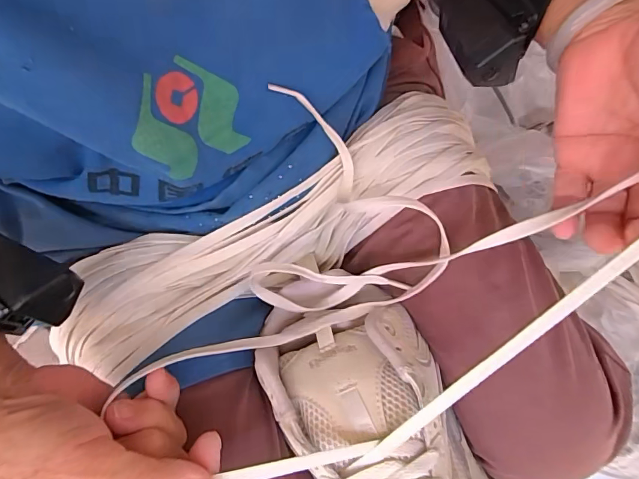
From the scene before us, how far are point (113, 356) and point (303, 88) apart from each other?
0.667 feet

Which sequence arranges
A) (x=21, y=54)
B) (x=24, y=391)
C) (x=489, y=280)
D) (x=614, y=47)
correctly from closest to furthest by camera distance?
(x=21, y=54) < (x=24, y=391) < (x=614, y=47) < (x=489, y=280)

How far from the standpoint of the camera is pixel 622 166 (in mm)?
229

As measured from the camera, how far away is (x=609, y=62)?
0.22 m

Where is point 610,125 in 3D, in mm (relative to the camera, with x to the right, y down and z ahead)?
(159, -63, 233)

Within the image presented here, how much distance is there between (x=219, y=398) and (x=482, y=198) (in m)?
0.22

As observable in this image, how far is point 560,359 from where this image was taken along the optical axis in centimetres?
24.2

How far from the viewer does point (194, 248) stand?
0.28m

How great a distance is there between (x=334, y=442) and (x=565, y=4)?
27.1cm

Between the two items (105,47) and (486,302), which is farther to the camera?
(486,302)

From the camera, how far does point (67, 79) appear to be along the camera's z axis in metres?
0.18

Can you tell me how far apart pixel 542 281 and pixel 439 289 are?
6.4 centimetres

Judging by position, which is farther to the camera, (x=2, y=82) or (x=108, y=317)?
(x=108, y=317)

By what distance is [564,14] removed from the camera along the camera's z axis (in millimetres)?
236

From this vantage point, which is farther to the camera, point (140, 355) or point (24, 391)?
point (140, 355)

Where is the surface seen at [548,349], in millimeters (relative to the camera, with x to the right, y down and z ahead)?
(129, 62, 240)

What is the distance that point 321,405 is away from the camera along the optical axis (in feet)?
0.77

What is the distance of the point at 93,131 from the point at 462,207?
22.5 centimetres

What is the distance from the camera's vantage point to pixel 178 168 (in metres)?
0.24

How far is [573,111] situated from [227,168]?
200 millimetres

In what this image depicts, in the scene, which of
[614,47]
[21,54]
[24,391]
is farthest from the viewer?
[614,47]

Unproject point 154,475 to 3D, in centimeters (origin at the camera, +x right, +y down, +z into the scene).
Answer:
(-7.3, 10.4, 18.7)

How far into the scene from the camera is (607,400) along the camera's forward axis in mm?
249
